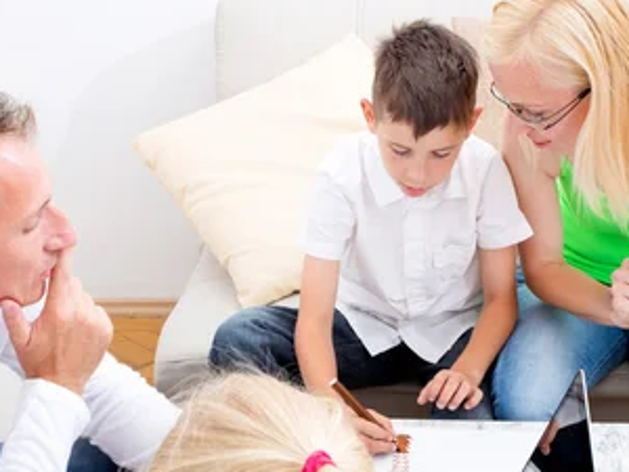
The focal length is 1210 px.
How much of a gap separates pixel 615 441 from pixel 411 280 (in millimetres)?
471

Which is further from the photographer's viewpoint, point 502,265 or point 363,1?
point 363,1

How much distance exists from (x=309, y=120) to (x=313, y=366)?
65cm

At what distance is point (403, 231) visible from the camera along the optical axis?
1883 millimetres

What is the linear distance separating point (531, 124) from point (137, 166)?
140 centimetres

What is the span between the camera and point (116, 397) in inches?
59.5

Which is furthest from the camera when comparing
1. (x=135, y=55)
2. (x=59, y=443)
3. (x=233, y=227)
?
(x=135, y=55)

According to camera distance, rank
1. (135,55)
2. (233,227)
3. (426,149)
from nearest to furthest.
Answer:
1. (426,149)
2. (233,227)
3. (135,55)

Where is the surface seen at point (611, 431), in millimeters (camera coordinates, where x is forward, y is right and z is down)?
(1567, 385, 253)

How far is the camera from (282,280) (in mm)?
2117

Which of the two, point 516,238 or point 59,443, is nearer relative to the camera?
point 59,443

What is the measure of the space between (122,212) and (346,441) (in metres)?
2.07

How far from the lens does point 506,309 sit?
1891 mm

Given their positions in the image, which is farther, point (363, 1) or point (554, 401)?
point (363, 1)

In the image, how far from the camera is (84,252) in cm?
298

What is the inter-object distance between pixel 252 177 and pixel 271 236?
16 centimetres

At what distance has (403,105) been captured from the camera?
5.49 feet

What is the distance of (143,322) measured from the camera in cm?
300

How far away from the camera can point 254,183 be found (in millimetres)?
2292

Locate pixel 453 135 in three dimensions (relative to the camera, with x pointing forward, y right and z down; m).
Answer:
(1.70, 0.19, -0.14)

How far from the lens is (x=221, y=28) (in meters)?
2.57

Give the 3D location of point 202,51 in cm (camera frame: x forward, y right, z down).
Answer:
(280, -26, -42)

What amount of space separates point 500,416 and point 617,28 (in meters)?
0.60
